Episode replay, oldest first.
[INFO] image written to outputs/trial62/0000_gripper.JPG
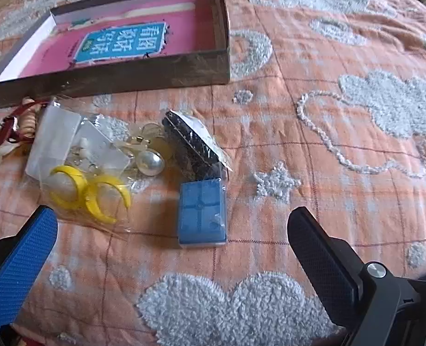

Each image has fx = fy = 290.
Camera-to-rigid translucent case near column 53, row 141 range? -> ~222 mm
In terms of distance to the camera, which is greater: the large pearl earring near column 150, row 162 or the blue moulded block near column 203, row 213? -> the large pearl earring
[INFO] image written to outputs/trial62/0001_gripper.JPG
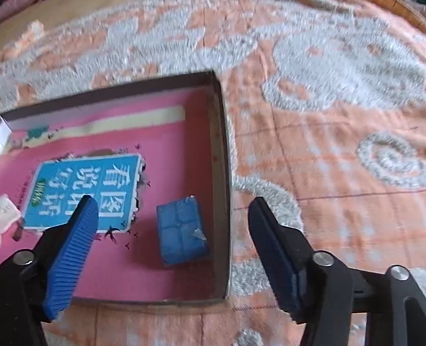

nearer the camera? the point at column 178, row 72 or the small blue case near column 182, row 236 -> the small blue case near column 182, row 236
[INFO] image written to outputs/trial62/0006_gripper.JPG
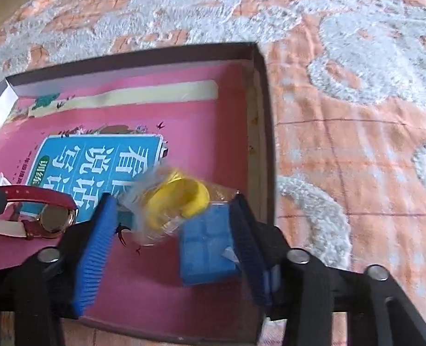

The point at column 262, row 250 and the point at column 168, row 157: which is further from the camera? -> the point at column 168, row 157
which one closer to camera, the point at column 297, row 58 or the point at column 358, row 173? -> the point at column 358, row 173
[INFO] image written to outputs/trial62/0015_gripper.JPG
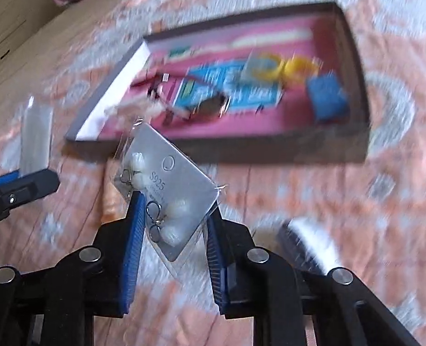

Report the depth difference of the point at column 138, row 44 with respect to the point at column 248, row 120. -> ~134 mm
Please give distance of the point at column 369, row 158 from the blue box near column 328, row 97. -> ~59 mm
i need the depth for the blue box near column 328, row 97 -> ~211 mm
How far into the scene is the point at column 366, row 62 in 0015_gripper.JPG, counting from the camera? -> ~256 mm
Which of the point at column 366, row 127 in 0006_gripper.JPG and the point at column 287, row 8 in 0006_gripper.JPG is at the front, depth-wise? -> the point at column 366, row 127 in 0006_gripper.JPG
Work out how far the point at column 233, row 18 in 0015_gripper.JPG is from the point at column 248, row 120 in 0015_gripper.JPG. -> ~183 mm
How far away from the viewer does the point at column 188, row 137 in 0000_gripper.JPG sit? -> ~212 mm
